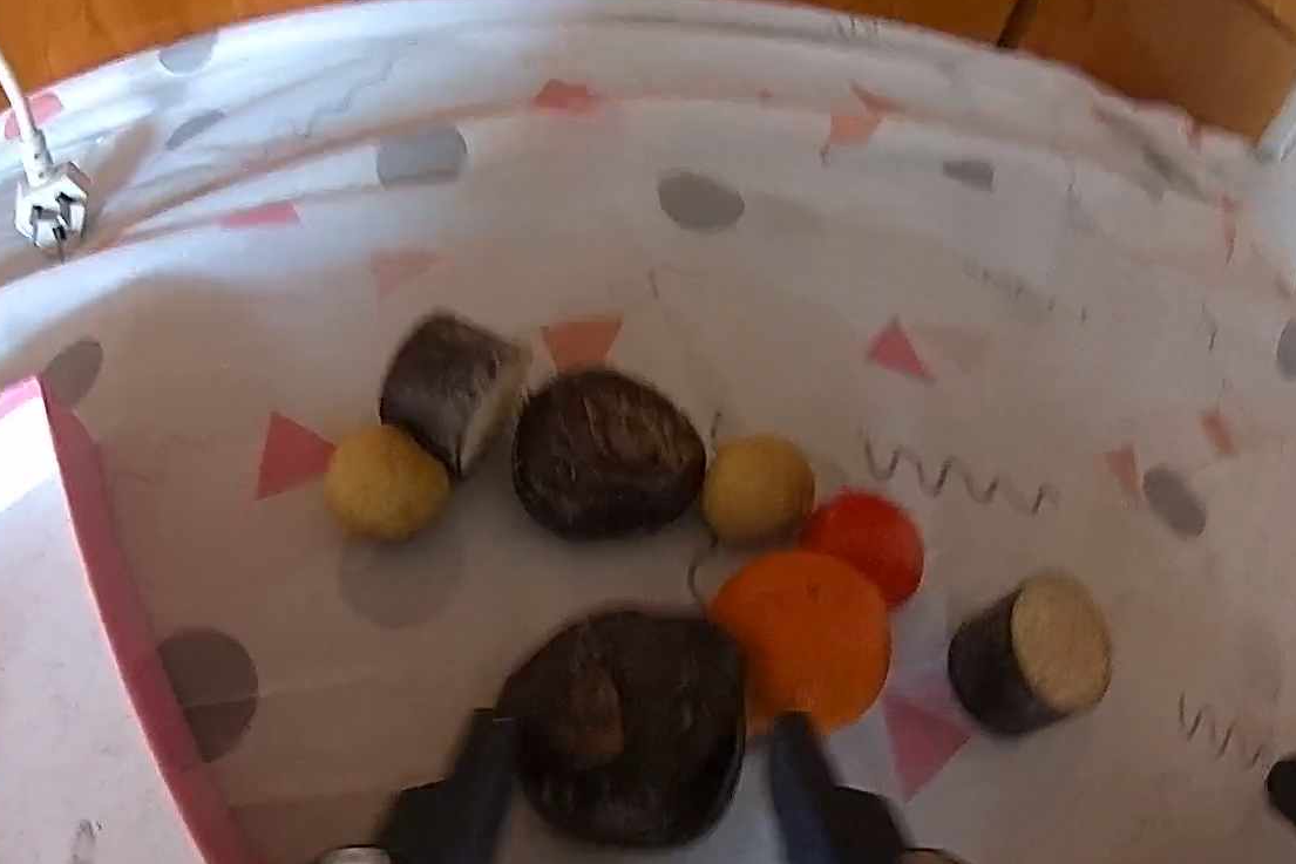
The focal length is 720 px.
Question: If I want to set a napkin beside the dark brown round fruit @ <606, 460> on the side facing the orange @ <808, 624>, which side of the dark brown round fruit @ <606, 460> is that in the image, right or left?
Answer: right

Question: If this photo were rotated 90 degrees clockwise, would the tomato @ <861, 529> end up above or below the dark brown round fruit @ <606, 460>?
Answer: below

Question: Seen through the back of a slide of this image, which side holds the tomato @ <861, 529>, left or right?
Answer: left

